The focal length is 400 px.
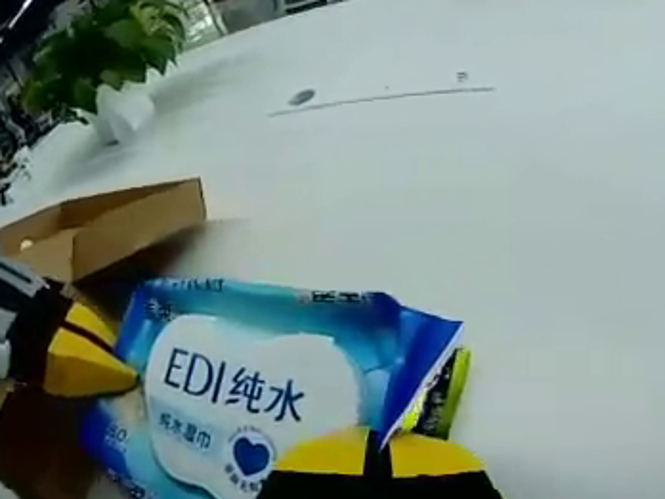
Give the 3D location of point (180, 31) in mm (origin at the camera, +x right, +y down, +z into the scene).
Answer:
(-325, -447, 706)

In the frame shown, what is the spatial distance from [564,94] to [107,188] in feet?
2.125

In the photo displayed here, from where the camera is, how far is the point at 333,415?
123 millimetres

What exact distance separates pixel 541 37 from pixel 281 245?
445 mm

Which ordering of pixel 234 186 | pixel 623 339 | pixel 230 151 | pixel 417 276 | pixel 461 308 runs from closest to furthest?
pixel 623 339 < pixel 461 308 < pixel 417 276 < pixel 234 186 < pixel 230 151

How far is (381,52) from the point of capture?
548 millimetres

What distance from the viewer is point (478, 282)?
23.0 centimetres

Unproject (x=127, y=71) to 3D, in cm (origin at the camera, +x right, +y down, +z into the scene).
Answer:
(-38.8, -32.6, 62.6)

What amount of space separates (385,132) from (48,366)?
0.341 metres

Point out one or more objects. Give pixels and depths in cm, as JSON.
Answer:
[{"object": "box", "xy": [115, 226], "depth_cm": 26.6}, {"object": "potted plant", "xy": [104, 46], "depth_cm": 58.7}]

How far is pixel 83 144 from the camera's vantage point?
3.008ft

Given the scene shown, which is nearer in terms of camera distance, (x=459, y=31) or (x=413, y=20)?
(x=459, y=31)

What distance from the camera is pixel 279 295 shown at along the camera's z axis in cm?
15.3

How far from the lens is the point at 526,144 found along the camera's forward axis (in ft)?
0.979

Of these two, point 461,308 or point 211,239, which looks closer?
point 461,308

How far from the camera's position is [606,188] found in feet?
0.781

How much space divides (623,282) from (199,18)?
567.6cm

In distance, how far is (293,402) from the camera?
0.131 metres
